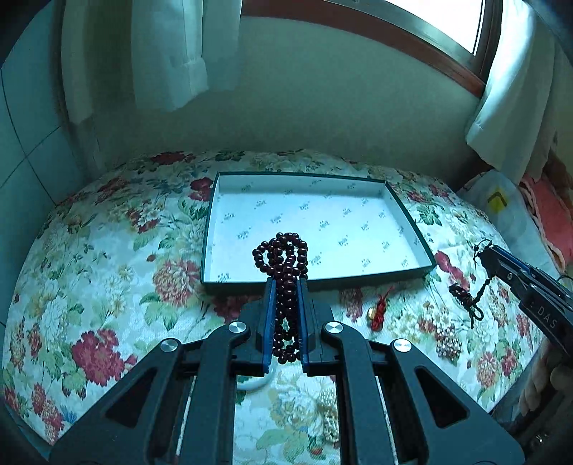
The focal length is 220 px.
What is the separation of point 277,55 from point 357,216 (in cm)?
41.6

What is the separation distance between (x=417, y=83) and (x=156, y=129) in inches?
29.33

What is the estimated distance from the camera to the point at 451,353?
0.21 meters

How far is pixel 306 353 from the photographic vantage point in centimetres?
6.6

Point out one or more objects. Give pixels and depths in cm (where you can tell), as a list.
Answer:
- open shallow box (315,222): 35.4 cm
- pearl strand (330,415)
- dark red bead necklace (283,258)
- plastic bag (501,207)
- small red-and-gold charm (378,315): 24.5 cm

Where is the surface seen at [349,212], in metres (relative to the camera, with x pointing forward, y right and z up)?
(0.383, 0.113, 0.033)

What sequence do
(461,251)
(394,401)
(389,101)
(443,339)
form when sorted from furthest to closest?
(389,101) > (461,251) > (443,339) > (394,401)

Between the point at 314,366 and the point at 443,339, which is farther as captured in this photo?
the point at 443,339

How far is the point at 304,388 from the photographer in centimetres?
18.8

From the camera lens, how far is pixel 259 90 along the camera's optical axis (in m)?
0.46

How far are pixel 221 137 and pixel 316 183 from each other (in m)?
0.30

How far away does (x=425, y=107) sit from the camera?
19.85 inches

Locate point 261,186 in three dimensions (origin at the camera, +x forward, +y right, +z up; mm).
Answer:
(389, -45, 80)

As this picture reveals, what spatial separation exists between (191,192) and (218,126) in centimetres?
23.2

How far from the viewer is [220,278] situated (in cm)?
26.3

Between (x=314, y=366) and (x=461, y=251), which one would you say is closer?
(x=314, y=366)

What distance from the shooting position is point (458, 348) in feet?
0.72

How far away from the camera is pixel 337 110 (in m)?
0.52
